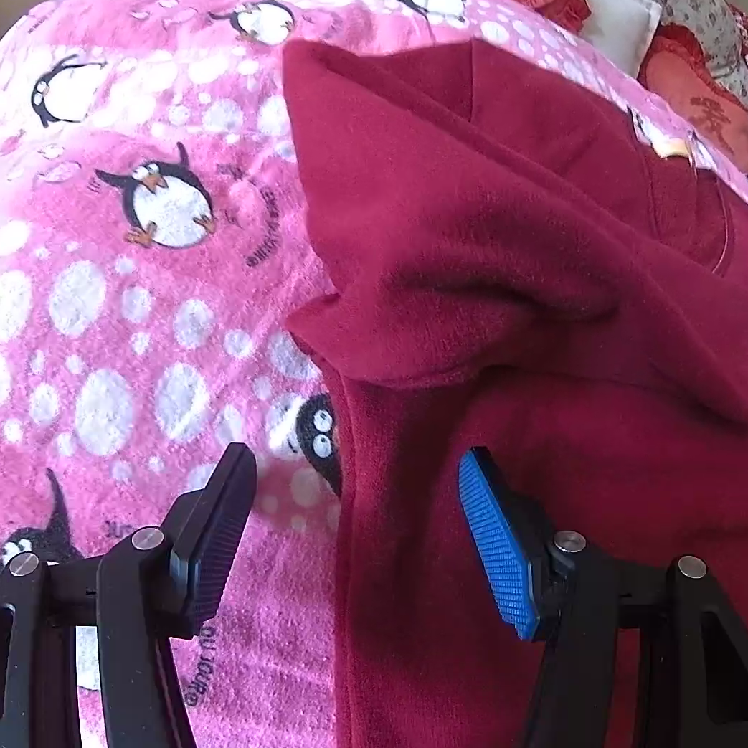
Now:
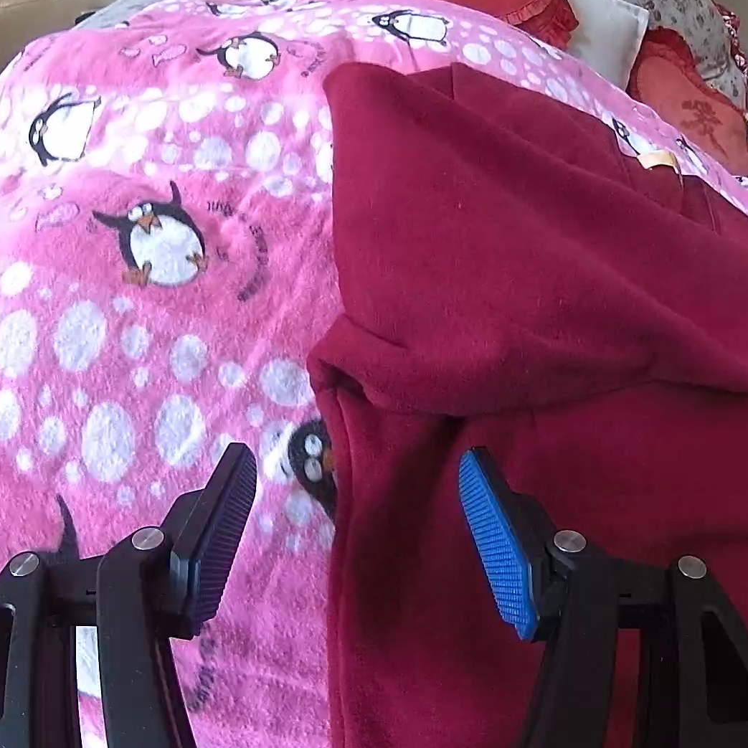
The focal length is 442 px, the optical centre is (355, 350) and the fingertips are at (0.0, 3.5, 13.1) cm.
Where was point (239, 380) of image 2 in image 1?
[246, 349]
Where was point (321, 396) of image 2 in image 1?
[328, 377]
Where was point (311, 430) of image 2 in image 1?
[321, 405]
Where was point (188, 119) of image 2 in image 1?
[198, 81]
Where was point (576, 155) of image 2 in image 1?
[594, 138]
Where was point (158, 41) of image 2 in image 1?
[168, 5]
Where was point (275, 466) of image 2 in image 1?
[282, 442]
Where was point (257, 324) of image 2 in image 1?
[267, 292]
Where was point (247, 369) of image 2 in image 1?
[255, 338]
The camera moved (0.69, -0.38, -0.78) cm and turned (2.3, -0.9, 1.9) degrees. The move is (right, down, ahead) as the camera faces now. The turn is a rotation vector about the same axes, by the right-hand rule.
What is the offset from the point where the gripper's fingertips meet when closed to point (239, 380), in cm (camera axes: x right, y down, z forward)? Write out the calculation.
In image 1: (246, 349)
Lens distortion: small
Without the rotation = (246, 349) rotated by (-2.3, 0.9, -1.9) degrees = (254, 370)
Shift in x = 254 - 239 = 15 px
Pixels from centre = 254 - 355 = -101 px
Depth = (focal length · move right - pixels from centre · move ahead) / shift = (442 · 0.69 - (-101) · (-0.78)) / 15 = (304.98 - 78.78) / 15 = 226.2 / 15 = 15.1 cm
Right of the camera = (x - centre x) · depth / focal length = (239 - 355) · 15.1 / 442 = -4.0 cm
Down from the camera = (y - centre y) · depth / focal length = (380 - 350) · 15.1 / 442 = 1.0 cm
Offset = (right, down, depth) - fingertips = (-4.0, 1.0, 15.1) - (0.0, 3.5, 13.1) = (-4.0, -2.5, 2.0) cm
Between the fingers? no
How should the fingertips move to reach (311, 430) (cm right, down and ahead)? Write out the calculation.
In image 1: (321, 405)
Lens distortion: small
Without the rotation = (321, 405) rotated by (-2.3, 0.9, -1.9) degrees = (330, 424)
Shift in x = 330 - 311 = 19 px
Pixels from centre = 330 - 355 = -25 px
Depth = (focal length · move right - pixels from centre · move ahead) / shift = (442 · 0.69 - (-25) · (-0.78)) / 19 = (304.98 - 19.5) / 19 = 285.48 / 19 = 15.0 cm
Right of the camera = (x - centre x) · depth / focal length = (311 - 355) · 15.0 / 442 = -1.5 cm
Down from the camera = (y - centre y) · depth / focal length = (430 - 350) · 15.0 / 442 = 2.7 cm
Offset = (right, down, depth) - fingertips = (-1.5, 2.7, 15.0) - (0.0, 3.5, 13.1) = (-1.5, -0.8, 1.9) cm
Between the fingers? no
